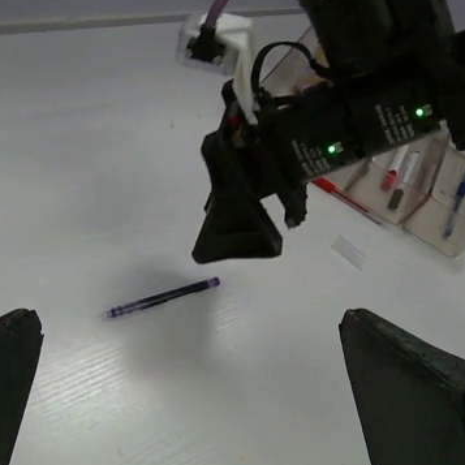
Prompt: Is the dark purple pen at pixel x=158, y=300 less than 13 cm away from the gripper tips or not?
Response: no

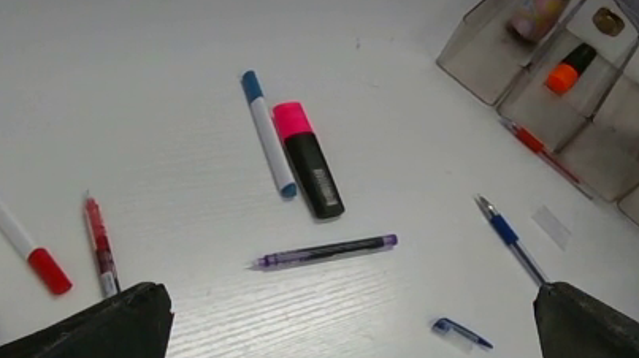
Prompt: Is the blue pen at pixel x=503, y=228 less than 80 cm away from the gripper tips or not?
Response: yes

